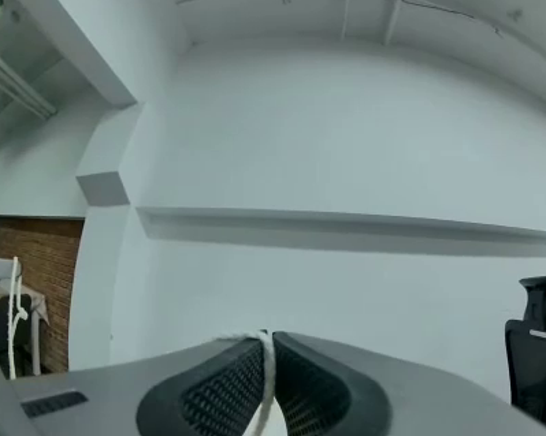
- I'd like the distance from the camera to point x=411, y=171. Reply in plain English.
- It's about 99.1 centimetres away.
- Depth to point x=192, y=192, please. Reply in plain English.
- It's roughly 106.6 centimetres from the lens.
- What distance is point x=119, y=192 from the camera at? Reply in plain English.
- The depth is 100.7 centimetres.
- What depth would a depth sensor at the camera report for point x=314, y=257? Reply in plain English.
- Roughly 104.8 centimetres.
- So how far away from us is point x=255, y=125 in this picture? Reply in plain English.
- Depth: 116.5 centimetres.
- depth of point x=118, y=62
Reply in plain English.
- I'd say 87.9 centimetres.
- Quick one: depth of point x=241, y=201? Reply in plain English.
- Its depth is about 102.1 centimetres.
